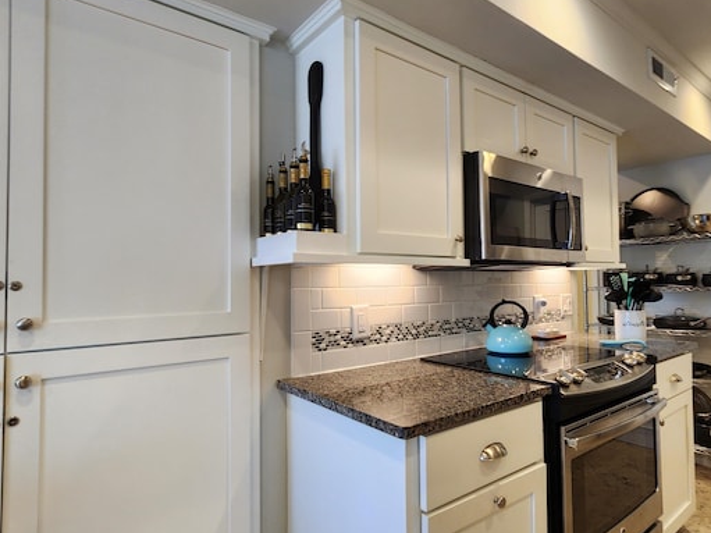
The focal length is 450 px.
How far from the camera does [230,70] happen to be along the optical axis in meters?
1.49

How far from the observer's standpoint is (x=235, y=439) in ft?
4.71

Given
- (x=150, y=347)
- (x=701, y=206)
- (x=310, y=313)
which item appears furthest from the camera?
(x=701, y=206)

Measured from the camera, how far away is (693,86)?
2.48m

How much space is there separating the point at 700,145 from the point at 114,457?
11.5 ft

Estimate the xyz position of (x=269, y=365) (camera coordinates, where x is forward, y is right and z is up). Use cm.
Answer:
(153, -29, -33)

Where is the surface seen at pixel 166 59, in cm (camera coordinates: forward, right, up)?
(138, -56, 62)

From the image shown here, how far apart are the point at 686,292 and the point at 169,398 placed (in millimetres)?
3398

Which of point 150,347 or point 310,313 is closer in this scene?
point 150,347

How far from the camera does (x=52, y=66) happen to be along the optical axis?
1.21 meters

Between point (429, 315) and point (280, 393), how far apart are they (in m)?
0.76

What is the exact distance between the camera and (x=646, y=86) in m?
2.04

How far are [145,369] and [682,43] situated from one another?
9.17 ft

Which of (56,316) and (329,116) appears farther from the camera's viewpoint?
(329,116)

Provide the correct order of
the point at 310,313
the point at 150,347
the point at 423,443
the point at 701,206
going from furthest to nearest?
the point at 701,206 → the point at 310,313 → the point at 150,347 → the point at 423,443

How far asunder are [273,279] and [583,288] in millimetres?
2625

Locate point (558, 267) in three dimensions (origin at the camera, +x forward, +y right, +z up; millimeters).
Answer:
(2358, 1113, -8)

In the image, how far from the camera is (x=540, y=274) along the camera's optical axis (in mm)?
2515

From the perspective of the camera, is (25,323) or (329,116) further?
(329,116)

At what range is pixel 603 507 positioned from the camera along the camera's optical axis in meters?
1.47

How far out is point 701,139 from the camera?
8.63 ft

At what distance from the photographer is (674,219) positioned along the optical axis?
3.02 meters

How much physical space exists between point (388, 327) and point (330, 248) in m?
0.60
